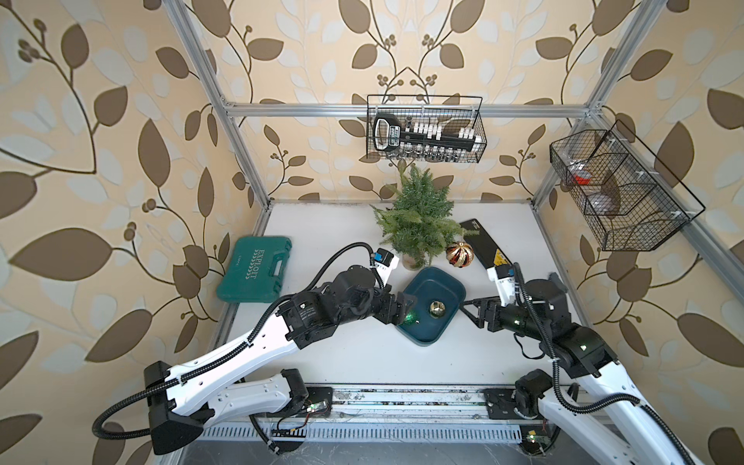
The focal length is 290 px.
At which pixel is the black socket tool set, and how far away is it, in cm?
(391, 133), 85.9 cm
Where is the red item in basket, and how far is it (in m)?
(579, 180), 0.833 m
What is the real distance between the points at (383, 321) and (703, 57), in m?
0.895
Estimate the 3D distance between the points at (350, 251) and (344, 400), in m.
0.425
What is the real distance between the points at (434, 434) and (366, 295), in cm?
47.6
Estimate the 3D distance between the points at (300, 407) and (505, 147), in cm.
105.0
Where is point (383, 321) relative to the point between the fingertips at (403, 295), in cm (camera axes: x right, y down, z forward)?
-4.9, 3.3, -9.1
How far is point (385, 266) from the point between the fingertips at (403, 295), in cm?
12.5
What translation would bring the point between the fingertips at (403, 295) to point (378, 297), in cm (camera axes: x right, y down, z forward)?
-5.7, -2.2, -11.4
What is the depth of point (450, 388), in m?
0.785
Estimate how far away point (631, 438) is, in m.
0.446
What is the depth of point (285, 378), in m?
0.657
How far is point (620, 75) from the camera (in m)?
0.837
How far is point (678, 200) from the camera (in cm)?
65.2
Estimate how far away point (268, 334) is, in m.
0.457
